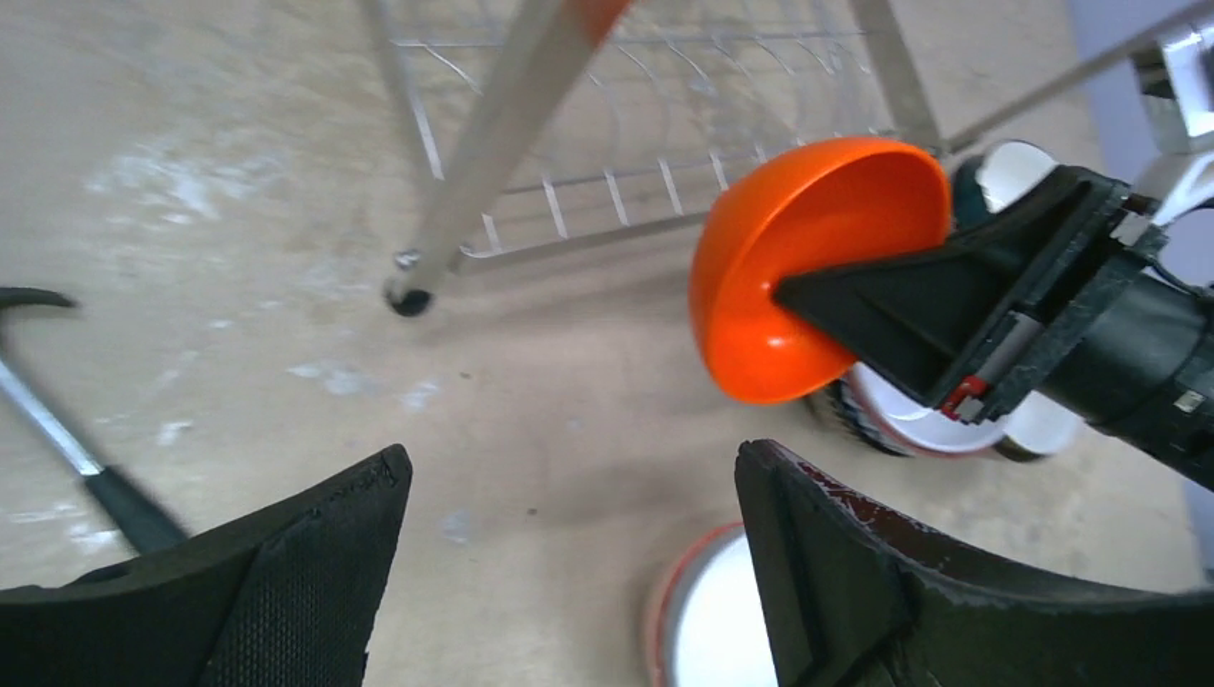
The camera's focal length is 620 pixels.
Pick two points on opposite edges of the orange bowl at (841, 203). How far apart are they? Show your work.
Physical size: about 10.4 cm
Edge pixels: (714, 379), (889, 139)
Apparent size = sqrt((889 - 714)^2 + (379 - 139)^2) = 297 px
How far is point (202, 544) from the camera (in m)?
0.088
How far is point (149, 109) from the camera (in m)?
0.287
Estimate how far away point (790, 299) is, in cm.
27.0
